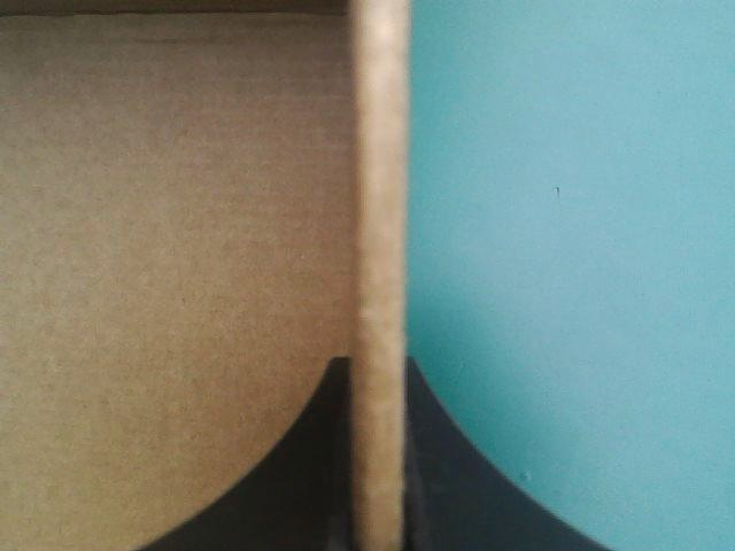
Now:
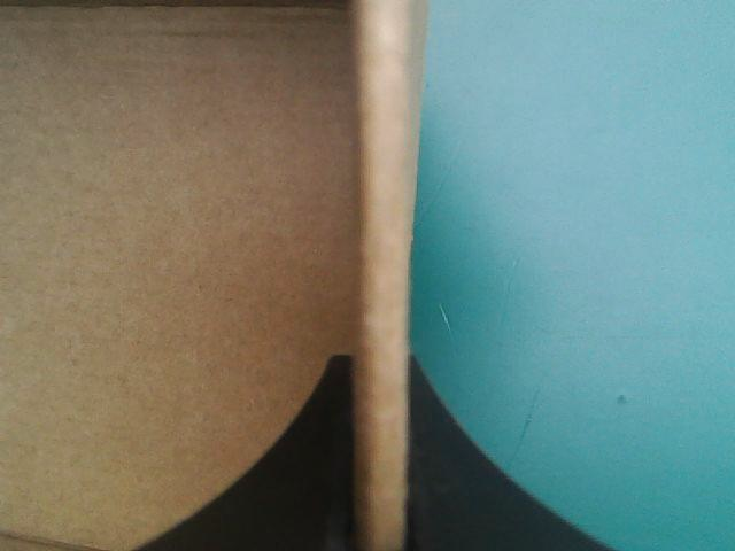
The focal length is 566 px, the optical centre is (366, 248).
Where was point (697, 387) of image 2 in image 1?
[578, 471]
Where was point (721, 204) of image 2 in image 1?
[598, 343]
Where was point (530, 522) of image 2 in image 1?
on the gripper
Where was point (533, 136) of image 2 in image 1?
[481, 283]
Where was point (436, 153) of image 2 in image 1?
[420, 284]
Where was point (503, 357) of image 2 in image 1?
hidden
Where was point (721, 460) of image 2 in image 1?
[594, 532]
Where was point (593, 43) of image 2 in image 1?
[523, 233]
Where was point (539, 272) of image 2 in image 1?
[476, 371]
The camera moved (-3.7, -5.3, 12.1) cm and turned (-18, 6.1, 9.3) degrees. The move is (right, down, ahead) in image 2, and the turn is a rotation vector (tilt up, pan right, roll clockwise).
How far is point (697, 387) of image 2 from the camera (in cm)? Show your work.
In image 1: (578, 471)
Lens distortion: small
Corrected for the turn = (578, 471) rotated by (18, -6.1, -9.3) degrees = (518, 251)
Shift in x = 518 − 697 = -179 px
Pixels from centre = 518 − 366 = 152 px
Depth = (focal length × move right − pixels from centre × move ahead) ÷ shift = (566 × (-3.7) − 152 × 12.1) ÷ (-179) = (-2094.2 − 1839.2) ÷ (-179) = -3933.4 ÷ (-179) = 22.0 cm
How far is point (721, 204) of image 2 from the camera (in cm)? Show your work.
In image 1: (598, 343)
Lens distortion: small
Corrected for the turn = (598, 343) rotated by (18, -6.1, -9.3) degrees = (529, 131)
Shift in x = 529 − 721 = -192 px
Pixels from centre = 529 − 366 = 163 px
Depth = (focal length × move right − pixels from centre × move ahead) ÷ shift = (566 × (-3.7) − 163 × 12.1) ÷ (-192) = (-2094.2 − 1972.3) ÷ (-192) = -4066.5 ÷ (-192) = 21.2 cm
